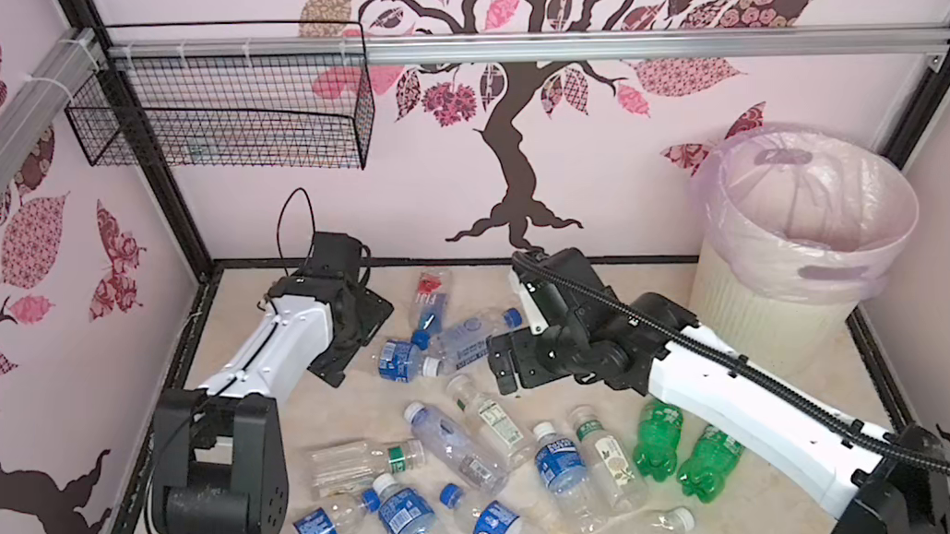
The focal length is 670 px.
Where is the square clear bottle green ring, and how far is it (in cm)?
(343, 467), 95.3 cm
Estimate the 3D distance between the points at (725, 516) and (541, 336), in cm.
41.1
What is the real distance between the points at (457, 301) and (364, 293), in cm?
27.8
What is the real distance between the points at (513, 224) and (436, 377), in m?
0.347
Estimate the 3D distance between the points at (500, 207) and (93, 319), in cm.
66.3
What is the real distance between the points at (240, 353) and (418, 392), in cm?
47.2
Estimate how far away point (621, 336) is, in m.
0.576
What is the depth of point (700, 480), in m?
0.902
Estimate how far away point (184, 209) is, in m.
1.149
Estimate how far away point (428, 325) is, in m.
1.083
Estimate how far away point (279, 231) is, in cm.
90.5
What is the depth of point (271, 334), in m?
0.627
